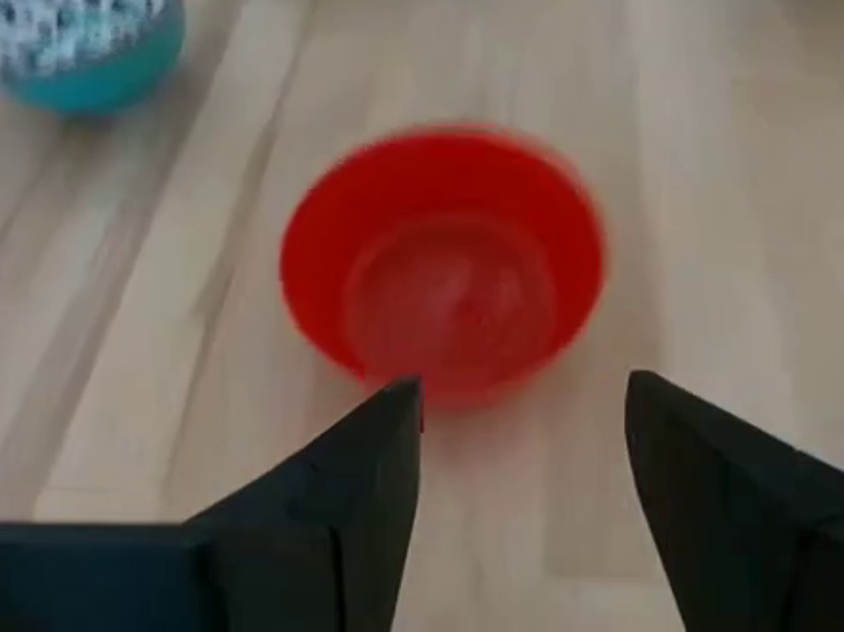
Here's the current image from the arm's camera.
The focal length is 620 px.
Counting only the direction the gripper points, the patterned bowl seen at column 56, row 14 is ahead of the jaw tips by 10.7 inches.
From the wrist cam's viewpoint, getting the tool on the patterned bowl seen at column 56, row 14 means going up.
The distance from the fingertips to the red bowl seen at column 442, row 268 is 6.2 inches.
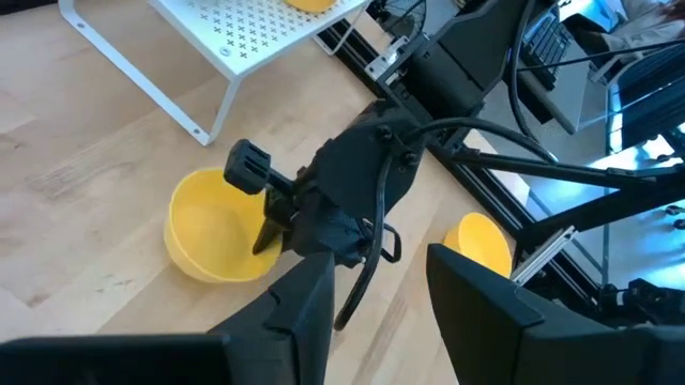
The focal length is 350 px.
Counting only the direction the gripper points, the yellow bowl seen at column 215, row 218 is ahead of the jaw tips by 9.6 inches.
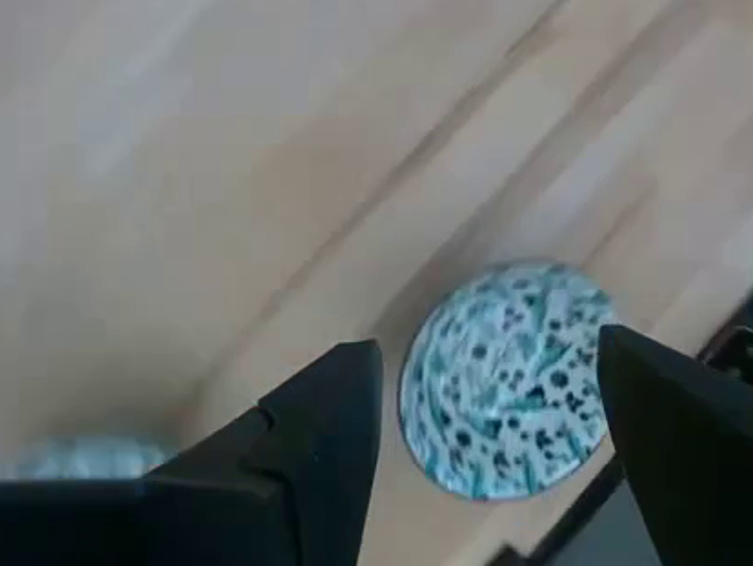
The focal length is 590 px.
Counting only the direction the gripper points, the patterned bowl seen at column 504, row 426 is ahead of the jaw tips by 5.5 inches.
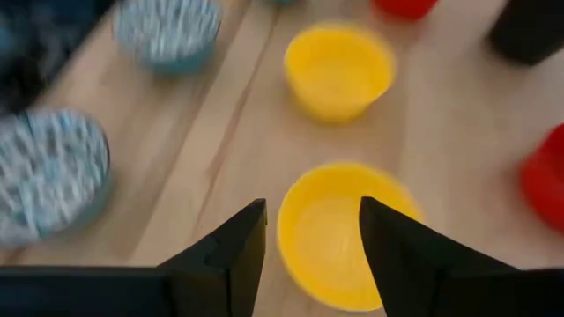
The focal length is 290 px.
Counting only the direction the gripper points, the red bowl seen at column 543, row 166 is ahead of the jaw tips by 5.9 inches.
